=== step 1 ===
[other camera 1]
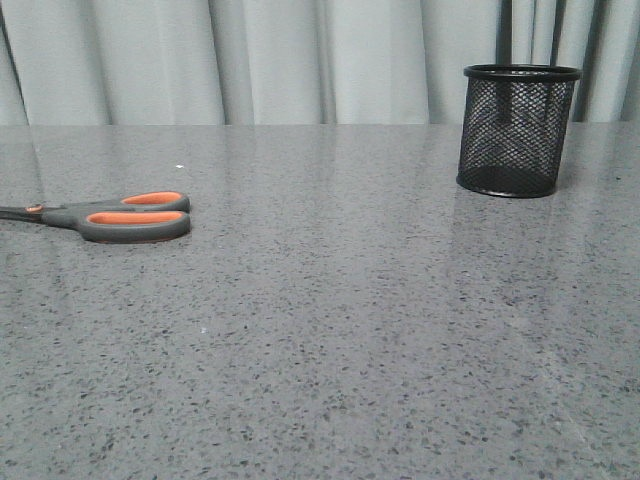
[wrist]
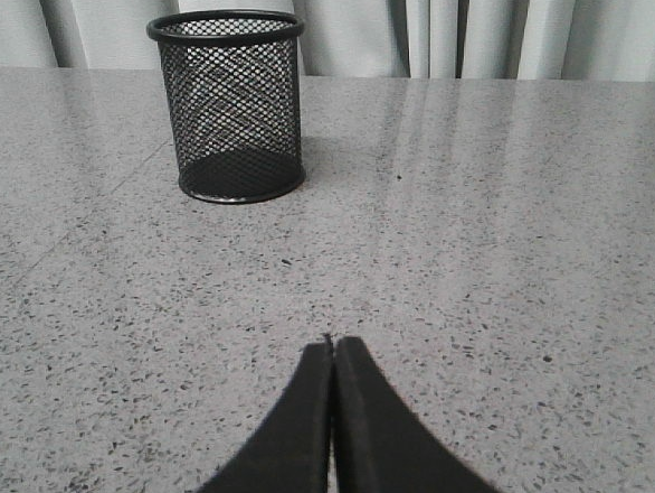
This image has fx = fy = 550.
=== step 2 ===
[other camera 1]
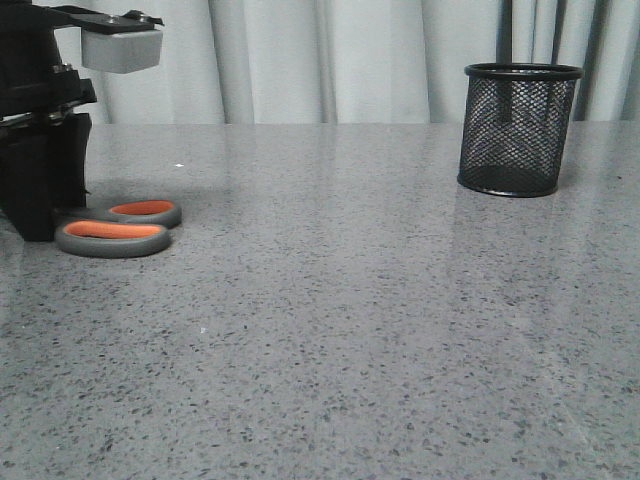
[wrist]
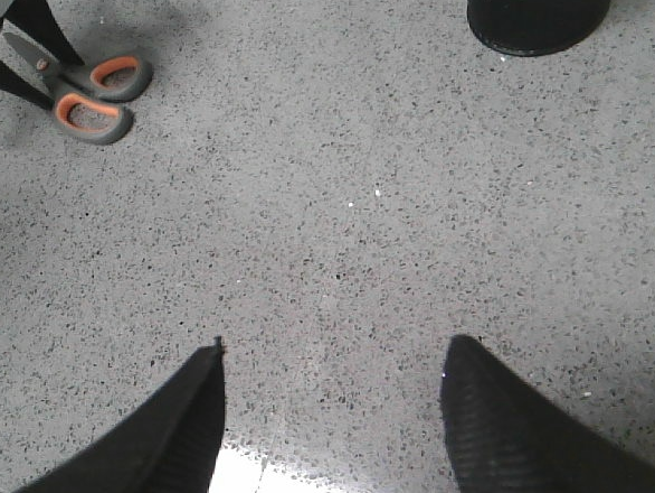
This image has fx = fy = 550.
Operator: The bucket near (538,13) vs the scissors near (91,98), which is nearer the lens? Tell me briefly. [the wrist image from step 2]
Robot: Should be the bucket.
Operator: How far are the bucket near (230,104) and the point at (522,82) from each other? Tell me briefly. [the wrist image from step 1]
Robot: About 14 inches, straight-line.
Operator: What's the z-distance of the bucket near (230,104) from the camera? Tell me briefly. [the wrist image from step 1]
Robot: 12 inches, roughly.
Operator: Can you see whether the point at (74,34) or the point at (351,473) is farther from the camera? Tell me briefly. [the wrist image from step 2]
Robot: I'd go with the point at (74,34).
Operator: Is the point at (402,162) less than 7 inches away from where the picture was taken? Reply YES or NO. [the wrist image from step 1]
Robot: NO
